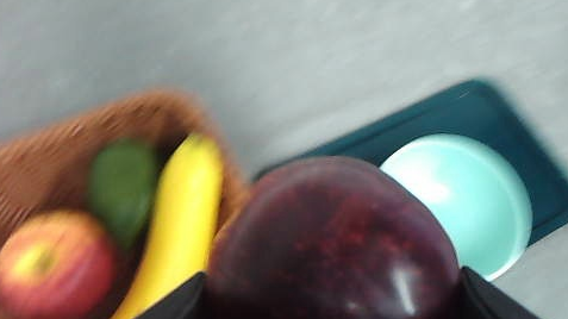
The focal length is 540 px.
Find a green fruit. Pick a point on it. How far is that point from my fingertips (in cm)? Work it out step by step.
Where the fingertips would meet: pixel (339, 285), depth ≈ 12.3 cm
Green fruit: pixel (125, 188), depth ≈ 38.4 cm
Ahead = object depth − fingertip depth = 38.4 − 12.3 = 26.1 cm
Right of the fingertips ≈ -14.9 cm
Down from the fingertips ≈ -0.6 cm
Distance = √(ahead² + right² + down²) = √(26.1² + (-14.9)² + (-0.6)²) = 30.1 cm
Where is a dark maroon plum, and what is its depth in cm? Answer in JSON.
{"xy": [332, 291], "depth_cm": 10.2}
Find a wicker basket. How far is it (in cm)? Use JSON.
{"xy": [17, 179], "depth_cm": 39.1}
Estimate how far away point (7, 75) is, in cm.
48.0
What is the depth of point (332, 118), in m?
0.505
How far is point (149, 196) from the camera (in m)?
0.389
